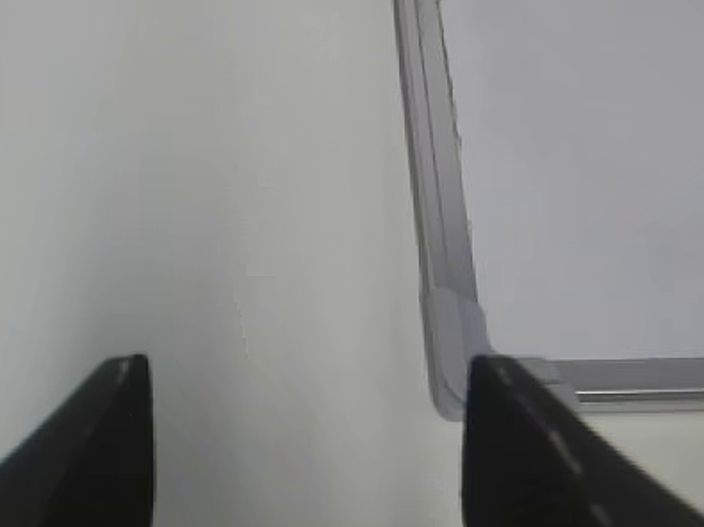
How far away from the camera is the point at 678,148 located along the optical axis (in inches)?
15.44

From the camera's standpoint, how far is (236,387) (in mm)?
345

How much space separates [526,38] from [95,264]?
0.224 m

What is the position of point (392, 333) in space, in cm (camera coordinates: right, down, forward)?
(1.6, 2.8, 35.5)

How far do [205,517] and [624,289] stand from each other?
0.186 m

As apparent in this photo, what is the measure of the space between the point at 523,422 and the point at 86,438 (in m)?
0.047

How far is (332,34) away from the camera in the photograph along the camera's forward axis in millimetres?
415

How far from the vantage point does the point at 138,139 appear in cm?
38.9

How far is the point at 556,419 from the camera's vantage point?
10.1cm

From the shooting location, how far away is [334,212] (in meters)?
0.376

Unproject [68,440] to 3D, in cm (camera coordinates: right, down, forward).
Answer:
(-3.0, 1.9, 9.3)

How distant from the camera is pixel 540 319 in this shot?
0.359 m

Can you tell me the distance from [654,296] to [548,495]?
293mm

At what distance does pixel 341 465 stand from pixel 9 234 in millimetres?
171

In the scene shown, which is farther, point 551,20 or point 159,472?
point 551,20

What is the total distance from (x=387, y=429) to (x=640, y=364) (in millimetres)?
101

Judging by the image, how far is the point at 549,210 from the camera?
1.241 ft

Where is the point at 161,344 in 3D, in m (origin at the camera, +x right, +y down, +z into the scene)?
(-0.077, 0.033, 0.351)

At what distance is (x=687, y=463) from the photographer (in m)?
0.339
